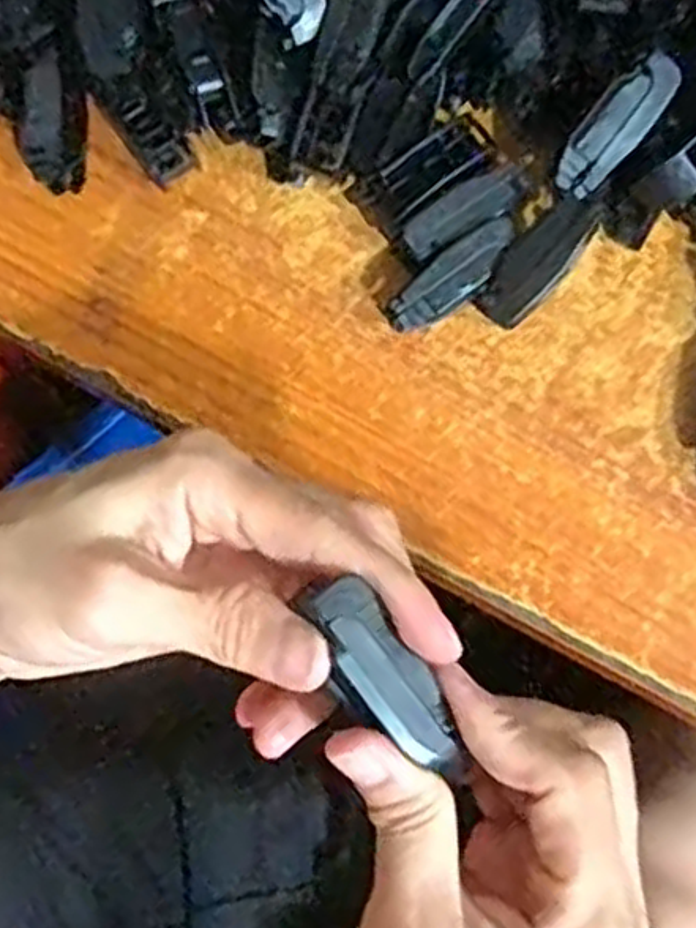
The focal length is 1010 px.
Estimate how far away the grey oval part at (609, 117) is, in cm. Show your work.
Edges: (674, 60), (558, 192)
Real size ≈ 5.5 cm
Size in pixels = √((674 - 558)² + (192 - 60)²) = 176 px
Distance = focal length × real size / size in pixels = 1010 × 5.5 / 176 = 31.6 cm
